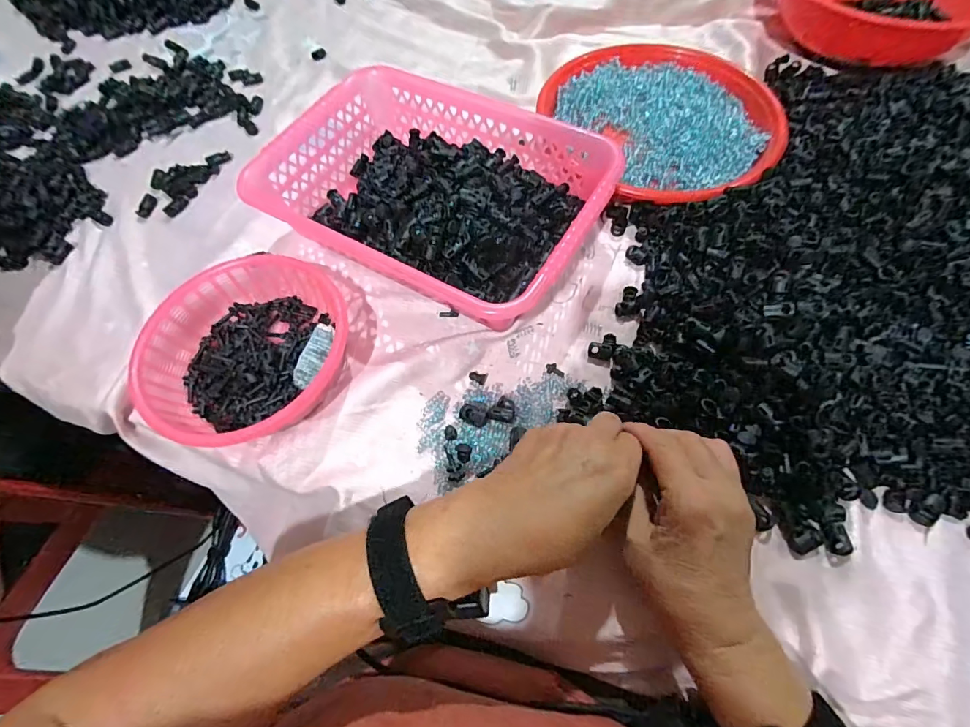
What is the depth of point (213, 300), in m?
0.348
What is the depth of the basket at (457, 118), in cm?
42.5
